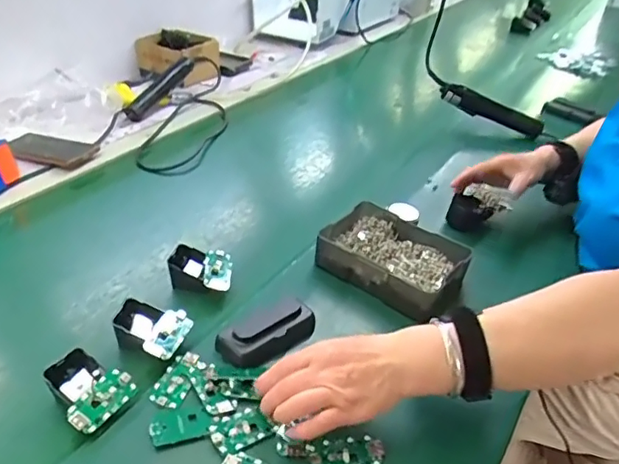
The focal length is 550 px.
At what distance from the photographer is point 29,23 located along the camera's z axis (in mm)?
1513

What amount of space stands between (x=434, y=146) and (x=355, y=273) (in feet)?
1.97

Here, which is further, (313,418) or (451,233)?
(451,233)

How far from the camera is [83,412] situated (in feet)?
1.53

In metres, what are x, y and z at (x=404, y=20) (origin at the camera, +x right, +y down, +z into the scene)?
(0.337, -0.756, 1.991)

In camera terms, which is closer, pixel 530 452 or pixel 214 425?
pixel 214 425

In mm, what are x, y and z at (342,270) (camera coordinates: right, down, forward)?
(39, 47, 670)

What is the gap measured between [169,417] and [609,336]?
0.37 meters

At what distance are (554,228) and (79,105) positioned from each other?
88.3 centimetres

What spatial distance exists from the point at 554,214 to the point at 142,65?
0.93 metres

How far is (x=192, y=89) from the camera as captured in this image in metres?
1.22

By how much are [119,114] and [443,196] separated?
2.003ft

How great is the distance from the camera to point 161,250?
69.7 cm

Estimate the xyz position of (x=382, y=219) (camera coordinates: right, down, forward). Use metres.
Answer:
(0.097, -0.016, 0.739)

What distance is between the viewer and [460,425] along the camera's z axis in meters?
0.52

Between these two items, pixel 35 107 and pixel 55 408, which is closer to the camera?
pixel 55 408

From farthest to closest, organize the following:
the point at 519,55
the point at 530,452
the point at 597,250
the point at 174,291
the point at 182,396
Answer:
the point at 519,55 > the point at 530,452 > the point at 597,250 > the point at 174,291 > the point at 182,396

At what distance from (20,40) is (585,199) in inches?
59.54

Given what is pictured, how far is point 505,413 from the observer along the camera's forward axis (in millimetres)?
511

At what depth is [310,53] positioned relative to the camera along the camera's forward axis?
1.48 metres

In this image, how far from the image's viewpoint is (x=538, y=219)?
84.0 centimetres

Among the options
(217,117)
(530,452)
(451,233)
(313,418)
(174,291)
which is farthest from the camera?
(217,117)

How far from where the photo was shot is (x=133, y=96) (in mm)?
1083
